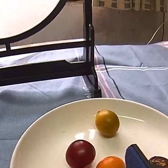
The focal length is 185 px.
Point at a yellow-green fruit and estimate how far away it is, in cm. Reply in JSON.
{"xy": [107, 123], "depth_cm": 27.3}
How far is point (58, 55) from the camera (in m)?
0.547
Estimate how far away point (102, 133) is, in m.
0.279
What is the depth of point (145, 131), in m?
0.274
